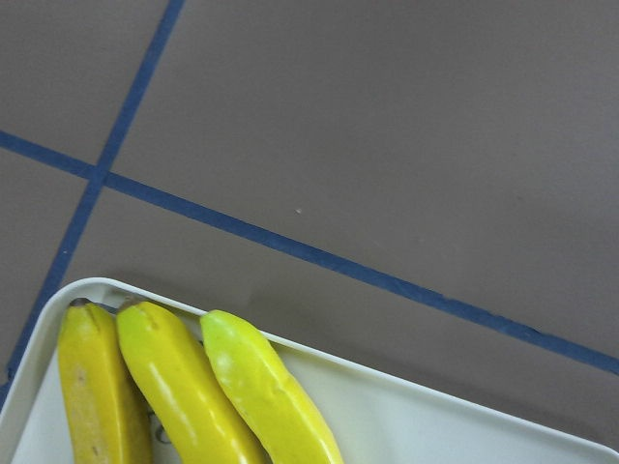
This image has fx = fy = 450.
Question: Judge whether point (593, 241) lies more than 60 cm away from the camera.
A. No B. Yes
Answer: A

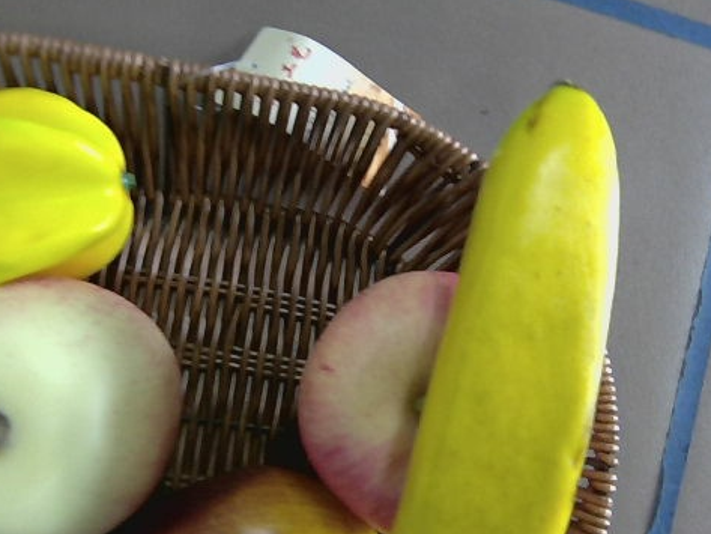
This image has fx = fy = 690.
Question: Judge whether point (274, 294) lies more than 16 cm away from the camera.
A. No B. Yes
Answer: B

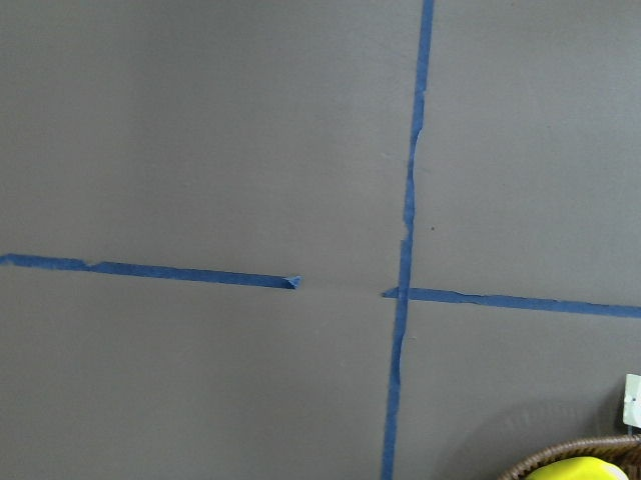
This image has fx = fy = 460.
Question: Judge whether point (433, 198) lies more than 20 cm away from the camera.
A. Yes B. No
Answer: A

